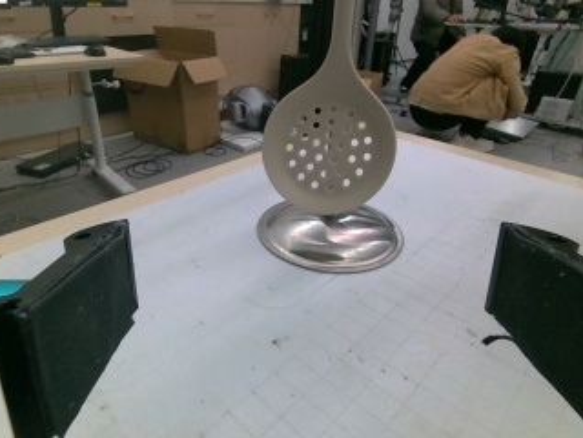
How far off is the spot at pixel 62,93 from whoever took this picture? The camera sees the spot at pixel 62,93 at a depth of 1.91 meters.
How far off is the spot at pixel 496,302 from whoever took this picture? The camera sees the spot at pixel 496,302 at a depth of 0.10 meters.
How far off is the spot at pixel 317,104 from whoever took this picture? The camera sees the spot at pixel 317,104 at a depth of 0.31 meters.
